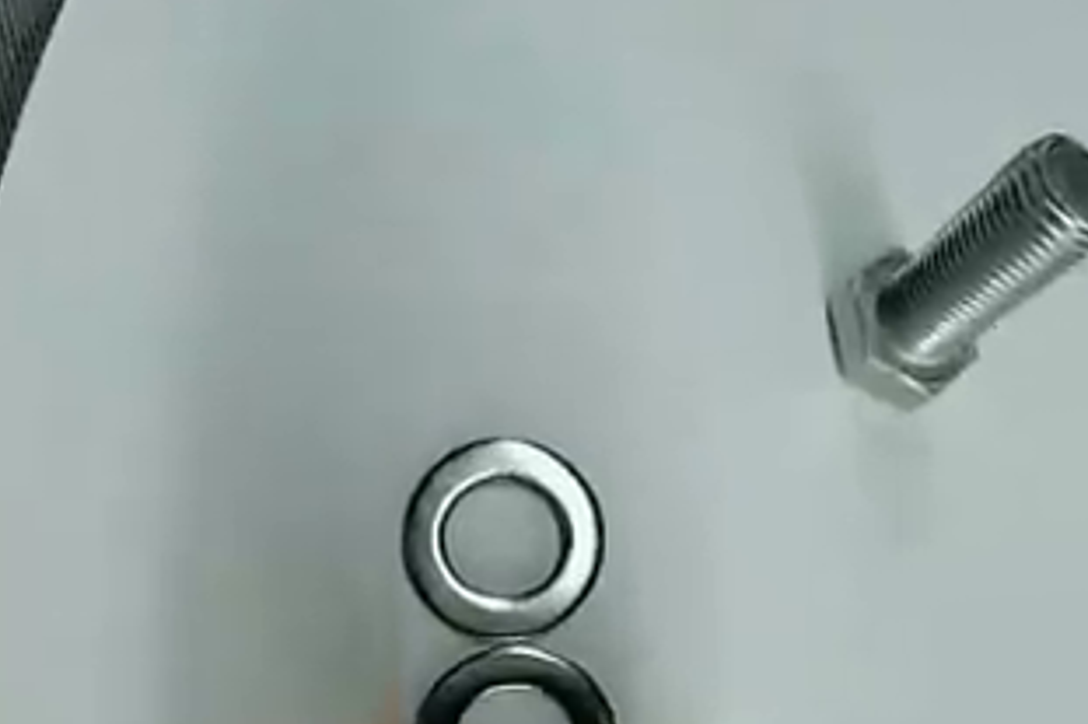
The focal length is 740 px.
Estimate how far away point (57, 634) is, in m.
0.13
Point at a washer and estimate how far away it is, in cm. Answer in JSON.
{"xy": [523, 463], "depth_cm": 13.7}
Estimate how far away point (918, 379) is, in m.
0.13
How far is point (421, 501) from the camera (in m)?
0.14
